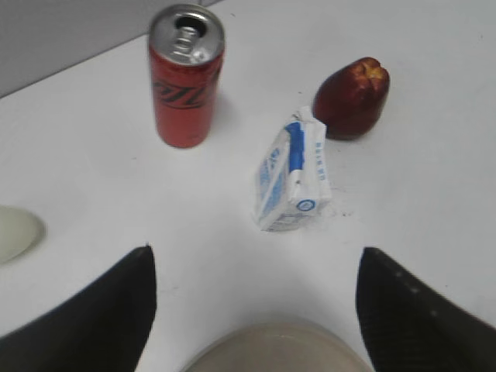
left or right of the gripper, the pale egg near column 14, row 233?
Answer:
The answer is left.
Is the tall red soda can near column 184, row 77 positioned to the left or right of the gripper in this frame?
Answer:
Should be left.
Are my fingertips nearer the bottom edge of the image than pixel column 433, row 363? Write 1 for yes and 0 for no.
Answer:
0.
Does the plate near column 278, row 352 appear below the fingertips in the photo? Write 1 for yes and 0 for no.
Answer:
1.
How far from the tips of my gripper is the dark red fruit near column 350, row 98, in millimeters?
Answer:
I'd put it at 294 mm.
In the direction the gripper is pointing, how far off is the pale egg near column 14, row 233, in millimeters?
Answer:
187 mm.
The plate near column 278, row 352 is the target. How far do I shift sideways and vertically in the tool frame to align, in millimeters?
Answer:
It's 20 mm right and 175 mm down.
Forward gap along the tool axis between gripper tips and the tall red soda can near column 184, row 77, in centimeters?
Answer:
Estimated 18.7 cm.
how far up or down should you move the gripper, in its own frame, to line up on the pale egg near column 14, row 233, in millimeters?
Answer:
The gripper should go 89 mm down.
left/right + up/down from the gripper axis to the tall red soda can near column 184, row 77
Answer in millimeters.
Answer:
Move 52 mm left and 42 mm up.
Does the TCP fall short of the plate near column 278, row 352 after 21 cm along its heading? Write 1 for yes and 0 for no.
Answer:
0
